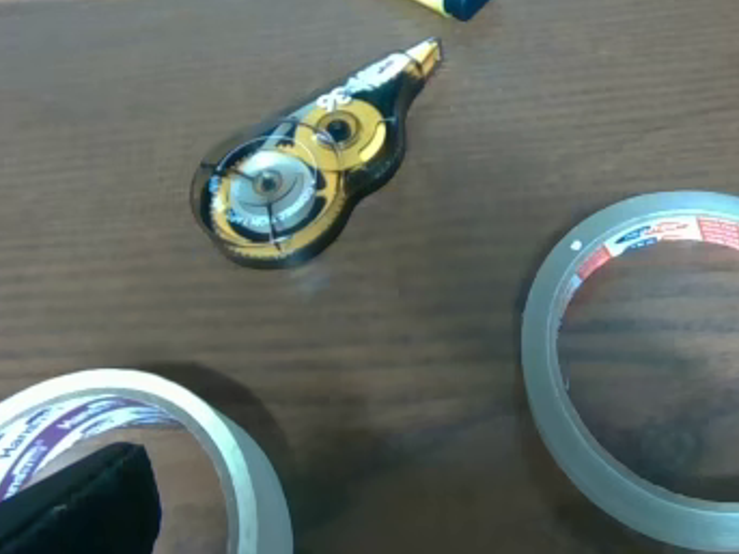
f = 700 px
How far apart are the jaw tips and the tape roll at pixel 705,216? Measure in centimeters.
Roughly 13.1 centimeters

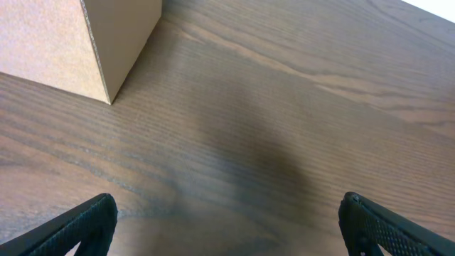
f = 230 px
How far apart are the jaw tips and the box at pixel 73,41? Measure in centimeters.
Roughly 13.7 centimeters

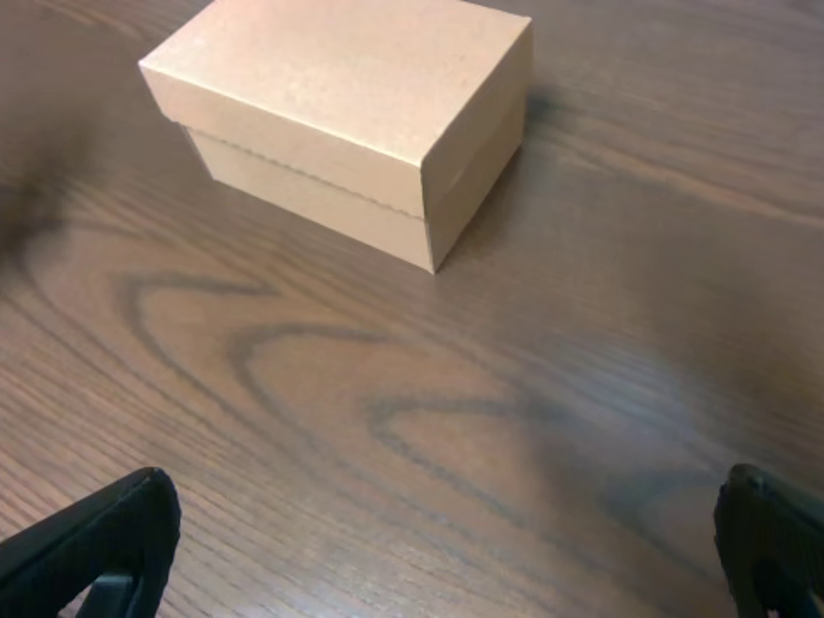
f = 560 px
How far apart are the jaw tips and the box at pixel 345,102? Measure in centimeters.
Roughly 25.1 centimeters

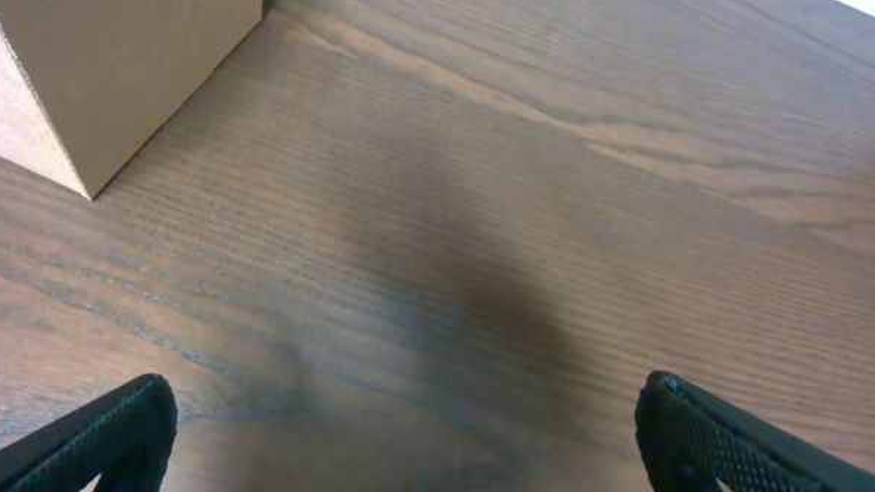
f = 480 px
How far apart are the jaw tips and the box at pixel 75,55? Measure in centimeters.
Roughly 14.0 centimeters

